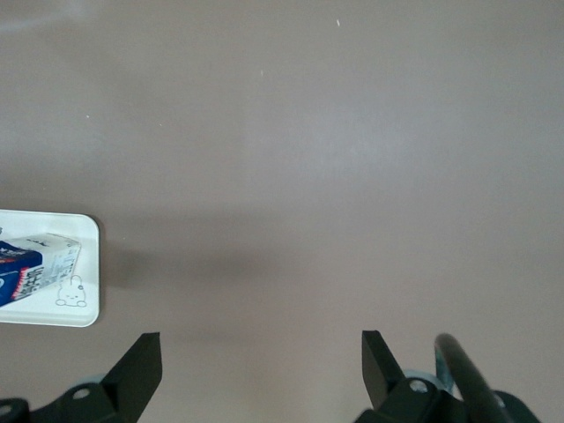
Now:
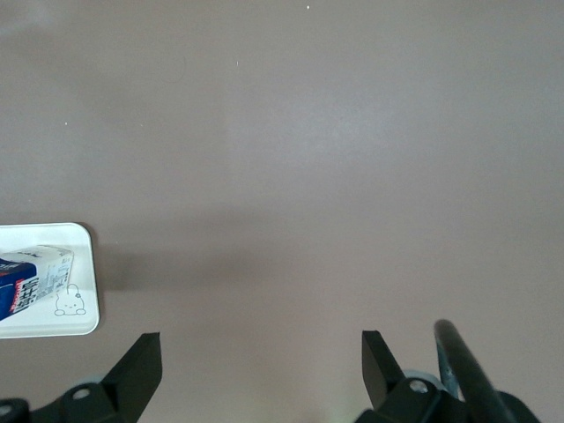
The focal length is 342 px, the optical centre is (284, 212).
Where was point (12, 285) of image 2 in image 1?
[17, 272]
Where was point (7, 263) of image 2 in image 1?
[15, 249]
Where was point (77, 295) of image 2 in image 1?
[80, 287]
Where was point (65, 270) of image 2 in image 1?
[71, 261]
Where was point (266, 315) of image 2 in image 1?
[266, 326]
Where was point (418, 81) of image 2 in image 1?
[442, 106]
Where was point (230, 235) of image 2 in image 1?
[237, 243]
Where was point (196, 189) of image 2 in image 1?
[209, 194]
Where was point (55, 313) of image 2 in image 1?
[57, 302]
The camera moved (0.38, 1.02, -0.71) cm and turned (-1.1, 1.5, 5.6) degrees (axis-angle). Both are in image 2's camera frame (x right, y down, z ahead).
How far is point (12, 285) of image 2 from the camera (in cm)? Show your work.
Match in image 1: (17, 272)
Lens distortion: small
Without the rotation = (17, 272) rotated by (1.1, -1.5, -5.6) degrees = (10, 293)
Shift in y = 293 − 285 = 8 px, too small to triangulate
Depth ≈ 47.9 cm
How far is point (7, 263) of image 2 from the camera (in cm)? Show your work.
Match in image 1: (15, 249)
Lens distortion: small
Without the rotation = (15, 249) rotated by (1.1, -1.5, -5.6) degrees = (6, 270)
Shift in y = 270 − 263 = 7 px, too small to triangulate
Depth ≈ 51.2 cm
